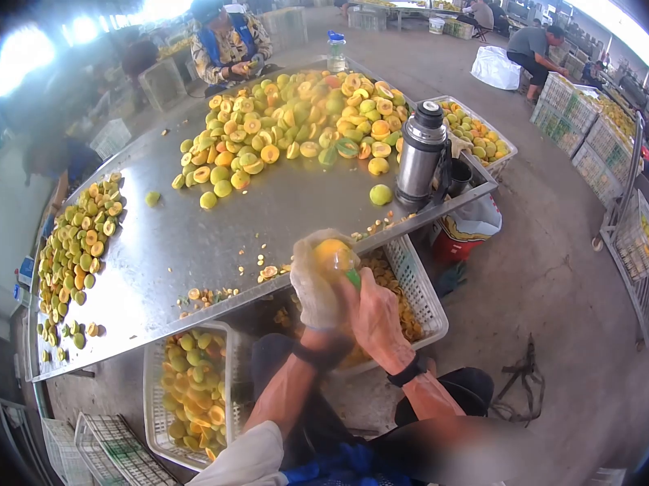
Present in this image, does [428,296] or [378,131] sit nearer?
[428,296]

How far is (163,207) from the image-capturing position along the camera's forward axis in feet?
2.524

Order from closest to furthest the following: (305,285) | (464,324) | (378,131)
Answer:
(305,285), (378,131), (464,324)

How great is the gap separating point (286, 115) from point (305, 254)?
0.681 metres

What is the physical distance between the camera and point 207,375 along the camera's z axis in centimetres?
63.8

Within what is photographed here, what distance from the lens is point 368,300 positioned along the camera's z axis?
331mm

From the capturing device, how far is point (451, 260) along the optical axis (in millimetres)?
980

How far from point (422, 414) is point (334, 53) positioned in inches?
59.21

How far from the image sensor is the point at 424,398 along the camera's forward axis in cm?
29.1

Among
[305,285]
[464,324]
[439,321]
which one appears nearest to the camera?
[305,285]

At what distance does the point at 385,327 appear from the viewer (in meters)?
0.328

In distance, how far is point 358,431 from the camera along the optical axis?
715 mm

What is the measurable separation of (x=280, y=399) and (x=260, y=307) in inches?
24.13

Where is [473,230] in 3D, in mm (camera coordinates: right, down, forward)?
(557, -48, 813)

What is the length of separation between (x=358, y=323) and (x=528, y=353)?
41.23 inches

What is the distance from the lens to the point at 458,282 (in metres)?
0.949

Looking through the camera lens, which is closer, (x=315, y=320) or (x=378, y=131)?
(x=315, y=320)

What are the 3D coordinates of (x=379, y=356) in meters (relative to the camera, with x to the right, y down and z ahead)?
(0.078, 0.165, 0.328)

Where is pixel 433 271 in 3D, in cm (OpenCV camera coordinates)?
(45.2, 11.8, 95.6)

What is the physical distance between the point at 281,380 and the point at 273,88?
117.8cm

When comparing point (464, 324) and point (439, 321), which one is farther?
point (464, 324)

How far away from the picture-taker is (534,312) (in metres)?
0.845

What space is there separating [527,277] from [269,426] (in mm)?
1298
